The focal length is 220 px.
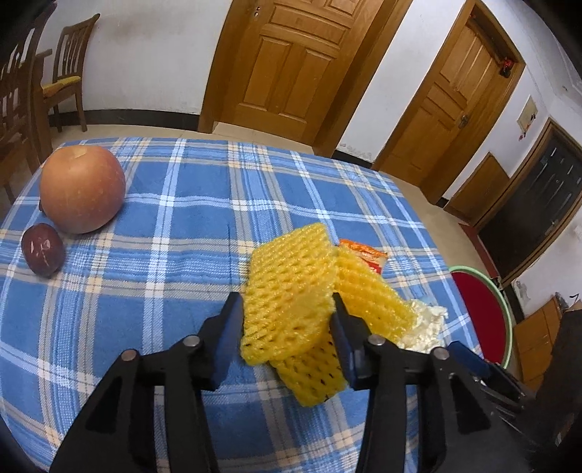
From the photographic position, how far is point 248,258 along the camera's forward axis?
0.165 m

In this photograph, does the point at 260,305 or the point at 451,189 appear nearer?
the point at 260,305

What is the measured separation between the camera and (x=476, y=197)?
1.912 meters

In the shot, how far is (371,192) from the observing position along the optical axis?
30.0 cm

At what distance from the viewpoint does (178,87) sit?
3.462ft

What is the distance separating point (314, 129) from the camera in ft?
5.298

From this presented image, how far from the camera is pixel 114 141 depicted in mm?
198

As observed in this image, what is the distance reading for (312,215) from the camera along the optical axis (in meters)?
0.223

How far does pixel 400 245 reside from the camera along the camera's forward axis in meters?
0.242

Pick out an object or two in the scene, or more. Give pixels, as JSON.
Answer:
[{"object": "dark red date", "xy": [42, 249]}, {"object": "apple", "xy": [82, 189]}, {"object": "yellow foam fruit net", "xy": [291, 287]}]

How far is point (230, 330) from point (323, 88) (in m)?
1.731

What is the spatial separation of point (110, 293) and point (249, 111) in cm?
169.3

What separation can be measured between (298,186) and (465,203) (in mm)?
2739

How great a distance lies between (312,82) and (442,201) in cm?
181.3

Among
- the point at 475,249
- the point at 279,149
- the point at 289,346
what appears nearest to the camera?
the point at 289,346

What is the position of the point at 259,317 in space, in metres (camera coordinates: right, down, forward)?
(-0.016, 0.042, 0.116)

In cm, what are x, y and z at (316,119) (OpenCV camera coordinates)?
(21.5, -94.4, 154.9)
